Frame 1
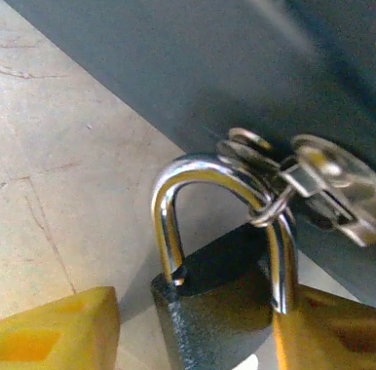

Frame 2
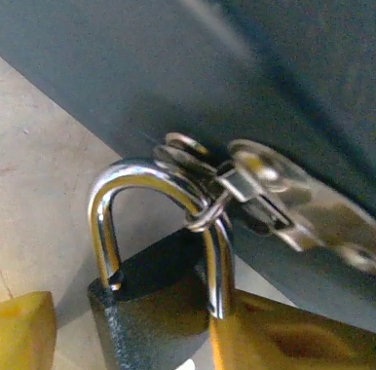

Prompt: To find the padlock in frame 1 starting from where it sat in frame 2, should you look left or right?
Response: right

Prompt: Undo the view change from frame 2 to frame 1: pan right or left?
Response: right

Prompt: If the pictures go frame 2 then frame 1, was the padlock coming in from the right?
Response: no

